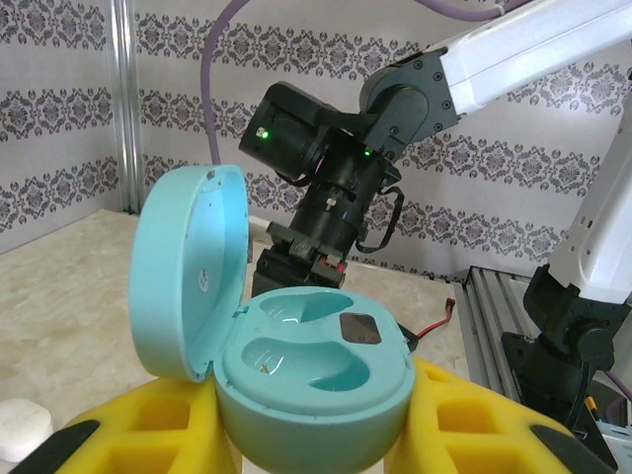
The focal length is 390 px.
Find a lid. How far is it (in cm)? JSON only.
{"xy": [174, 326], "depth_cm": 5.9}
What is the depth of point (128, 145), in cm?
80.7
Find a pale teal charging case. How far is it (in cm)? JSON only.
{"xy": [310, 364], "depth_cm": 8.1}
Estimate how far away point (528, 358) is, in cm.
46.4
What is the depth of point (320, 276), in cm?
28.9
